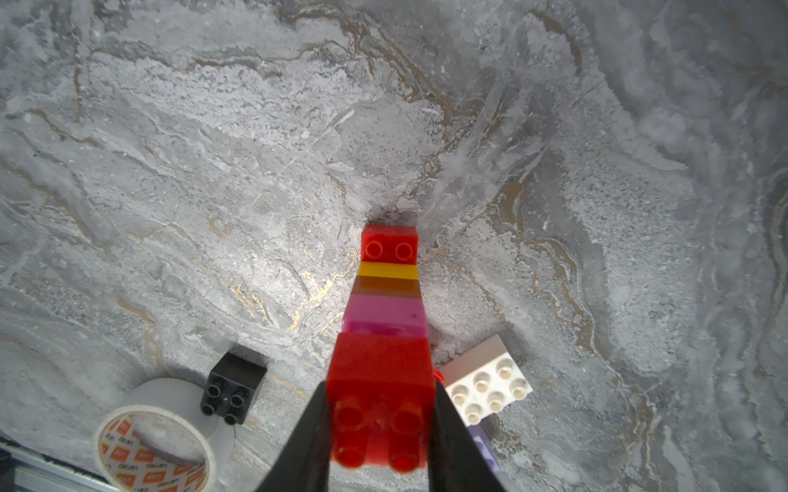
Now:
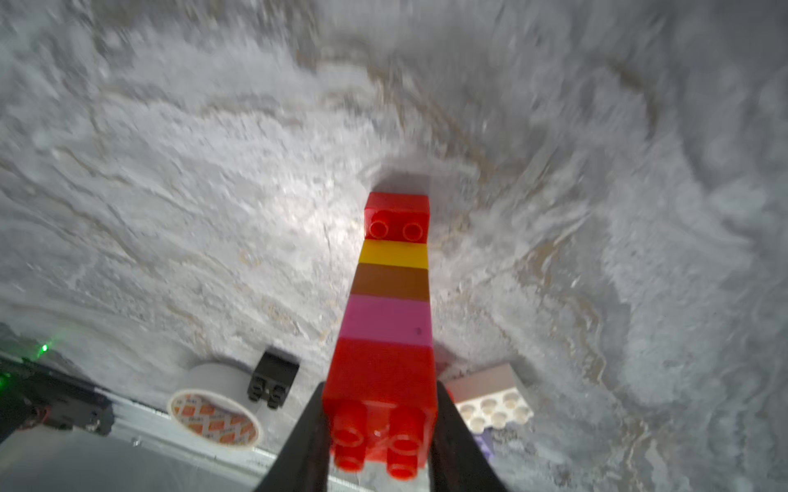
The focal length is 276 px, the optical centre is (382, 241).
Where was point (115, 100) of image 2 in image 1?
[103, 59]
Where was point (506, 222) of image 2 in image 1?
[473, 162]
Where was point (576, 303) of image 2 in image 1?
[551, 249]
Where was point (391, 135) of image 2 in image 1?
[362, 82]
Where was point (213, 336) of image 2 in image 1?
[167, 337]
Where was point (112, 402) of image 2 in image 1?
[17, 463]
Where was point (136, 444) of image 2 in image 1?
out of view
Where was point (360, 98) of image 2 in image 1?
[334, 49]
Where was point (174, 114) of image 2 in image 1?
[159, 70]
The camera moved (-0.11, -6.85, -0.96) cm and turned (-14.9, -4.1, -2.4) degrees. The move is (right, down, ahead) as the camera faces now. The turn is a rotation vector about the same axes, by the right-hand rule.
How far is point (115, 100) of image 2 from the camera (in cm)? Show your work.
Same point in image 1: (103, 59)
Lens distortion: small, but non-square pixels can throw off triangulation
Estimated depth ≈ 14.0 cm
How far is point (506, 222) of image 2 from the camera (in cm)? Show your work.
Same point in image 1: (473, 162)
Lens distortion: small
Corrected for the turn = (473, 162) rotated by (14.9, 4.1, 2.4) degrees = (514, 77)
Disparity in y = 77 − 222 = -145 px
Pixels from centre = 77 − 241 = -164 px
Depth = (focal length × move down − pixels from centre × move ahead) / disparity = (276 × (-6.85) − (-164) × (-0.96)) / (-145) = (-1890.6 − 157.44) / (-145) = -2048.04 / (-145) = 14.1 cm
